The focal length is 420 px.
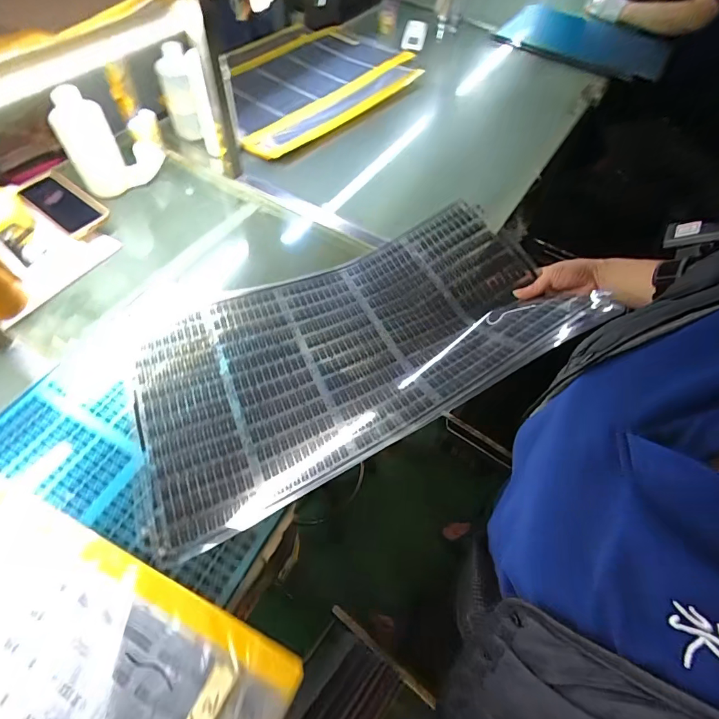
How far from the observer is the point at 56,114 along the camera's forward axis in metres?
0.704

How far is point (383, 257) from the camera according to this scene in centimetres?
72.4

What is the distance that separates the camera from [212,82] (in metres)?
0.745

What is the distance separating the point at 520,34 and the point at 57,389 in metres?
1.873

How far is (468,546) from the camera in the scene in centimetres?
122.9

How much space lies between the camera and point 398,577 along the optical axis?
1.185 metres

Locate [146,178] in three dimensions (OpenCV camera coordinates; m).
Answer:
(-0.428, -0.363, 0.843)

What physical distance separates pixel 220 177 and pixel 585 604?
90.4 cm

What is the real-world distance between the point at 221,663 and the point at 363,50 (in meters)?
1.413

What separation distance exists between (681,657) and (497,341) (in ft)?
1.329

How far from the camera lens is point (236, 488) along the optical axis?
506 mm

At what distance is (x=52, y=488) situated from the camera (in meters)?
0.498

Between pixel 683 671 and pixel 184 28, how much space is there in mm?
903

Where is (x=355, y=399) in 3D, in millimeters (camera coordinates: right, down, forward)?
(-6, 53, 564)

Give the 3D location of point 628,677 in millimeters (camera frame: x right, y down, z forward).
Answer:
(113, 133, 175)

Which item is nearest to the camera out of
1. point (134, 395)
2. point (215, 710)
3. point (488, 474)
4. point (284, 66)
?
point (215, 710)

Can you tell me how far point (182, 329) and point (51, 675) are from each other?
41.9cm

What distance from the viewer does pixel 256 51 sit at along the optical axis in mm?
1184

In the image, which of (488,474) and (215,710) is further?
(488,474)

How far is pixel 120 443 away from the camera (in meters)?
0.533

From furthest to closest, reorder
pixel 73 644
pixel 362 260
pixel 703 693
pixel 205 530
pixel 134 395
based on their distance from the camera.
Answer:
pixel 362 260, pixel 134 395, pixel 205 530, pixel 73 644, pixel 703 693

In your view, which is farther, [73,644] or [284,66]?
[284,66]

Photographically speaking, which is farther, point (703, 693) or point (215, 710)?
point (215, 710)
